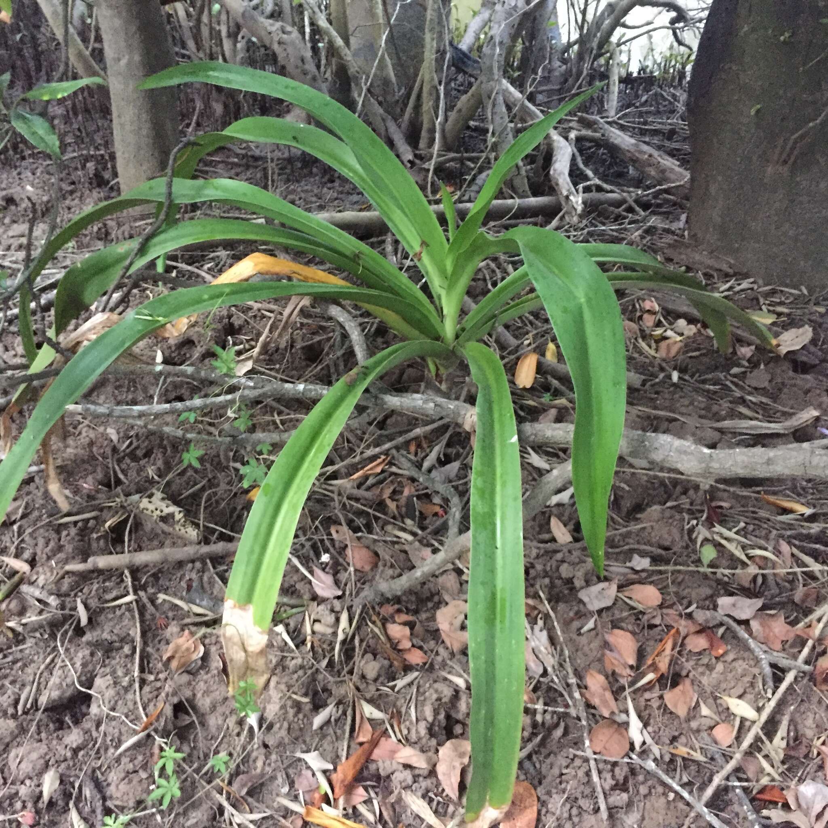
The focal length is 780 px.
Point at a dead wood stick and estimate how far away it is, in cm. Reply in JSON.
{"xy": [491, 215], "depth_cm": 164.3}
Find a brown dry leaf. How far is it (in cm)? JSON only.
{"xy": [353, 766], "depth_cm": 89.5}
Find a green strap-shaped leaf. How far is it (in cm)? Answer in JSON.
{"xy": [493, 588], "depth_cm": 75.9}
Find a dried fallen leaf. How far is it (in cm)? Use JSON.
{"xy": [452, 764], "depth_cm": 88.5}
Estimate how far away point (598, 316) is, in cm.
78.1
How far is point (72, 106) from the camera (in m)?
1.940
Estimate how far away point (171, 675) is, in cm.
96.7
